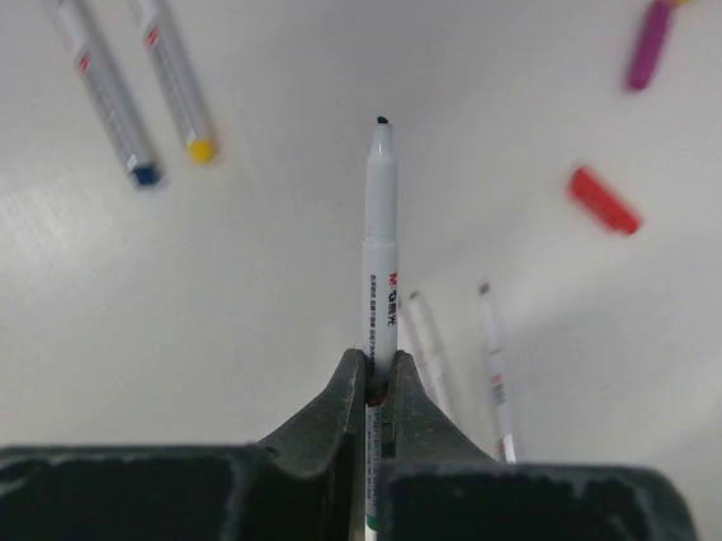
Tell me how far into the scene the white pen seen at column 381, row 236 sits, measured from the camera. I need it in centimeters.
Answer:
Approx. 13.0 centimeters.
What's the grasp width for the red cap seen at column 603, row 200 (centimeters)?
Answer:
Approx. 1.5 centimeters.
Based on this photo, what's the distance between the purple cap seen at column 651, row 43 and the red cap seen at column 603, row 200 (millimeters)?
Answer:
Approx. 78 millimeters.
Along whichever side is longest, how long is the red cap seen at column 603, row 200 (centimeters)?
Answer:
Approx. 4.2 centimeters.
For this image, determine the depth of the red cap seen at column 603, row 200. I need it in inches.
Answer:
Approx. 9.4 inches.
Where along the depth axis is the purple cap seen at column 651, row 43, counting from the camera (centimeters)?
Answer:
Approx. 23.5 centimeters.
